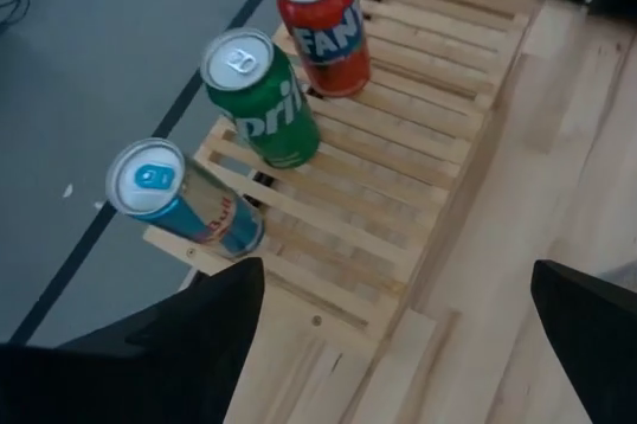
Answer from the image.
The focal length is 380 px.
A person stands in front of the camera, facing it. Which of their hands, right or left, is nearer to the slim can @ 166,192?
right

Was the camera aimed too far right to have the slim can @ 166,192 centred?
yes

